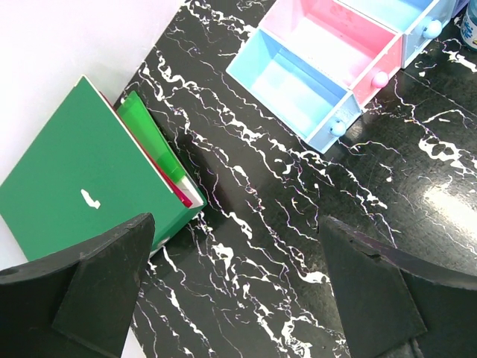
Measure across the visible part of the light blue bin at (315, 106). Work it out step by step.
True span ≈ 18.0 cm
Opposite edges: (242, 48), (345, 130)
Span in the image = √((345 - 242)² + (130 - 48)²) = 132 px
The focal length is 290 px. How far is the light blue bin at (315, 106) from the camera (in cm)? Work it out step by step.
Distance = focal length · true span / span in the image = 290 · 18.0 / 132 = 39.5 cm
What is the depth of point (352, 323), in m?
0.106
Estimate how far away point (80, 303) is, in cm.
8.2
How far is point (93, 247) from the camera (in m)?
0.095
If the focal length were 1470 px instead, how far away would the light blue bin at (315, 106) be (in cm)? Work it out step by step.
Distance = focal length · true span / span in the image = 1470 · 18.0 / 132 = 200.5 cm
